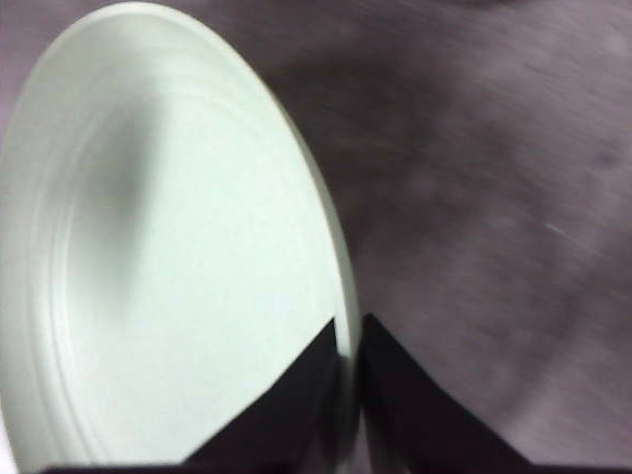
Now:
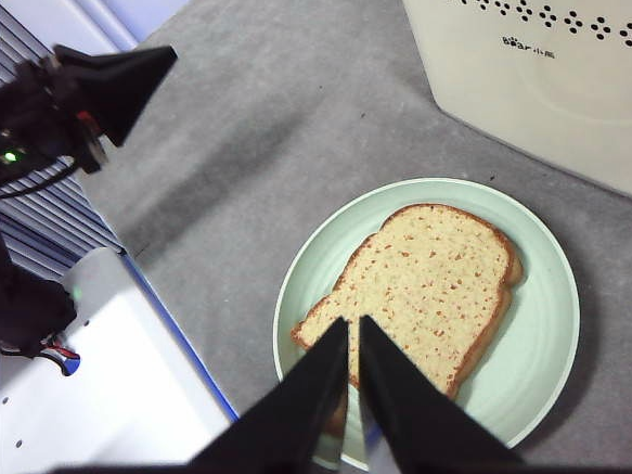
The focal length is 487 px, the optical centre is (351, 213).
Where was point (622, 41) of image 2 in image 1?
out of view
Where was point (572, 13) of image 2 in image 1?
out of view
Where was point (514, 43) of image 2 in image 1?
out of view
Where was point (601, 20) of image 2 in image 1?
out of view
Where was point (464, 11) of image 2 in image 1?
out of view
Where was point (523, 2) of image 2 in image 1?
out of view
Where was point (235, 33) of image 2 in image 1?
out of view
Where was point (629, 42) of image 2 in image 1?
out of view
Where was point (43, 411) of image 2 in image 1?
out of view
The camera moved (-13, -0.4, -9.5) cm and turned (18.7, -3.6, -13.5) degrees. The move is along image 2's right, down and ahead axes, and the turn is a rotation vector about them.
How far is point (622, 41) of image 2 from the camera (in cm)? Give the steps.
Match in image 1: out of view, so can't triangulate
Estimated depth ≈ 22.0 cm
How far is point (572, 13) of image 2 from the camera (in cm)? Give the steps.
Match in image 1: out of view, so can't triangulate
Estimated depth ≈ 22.8 cm
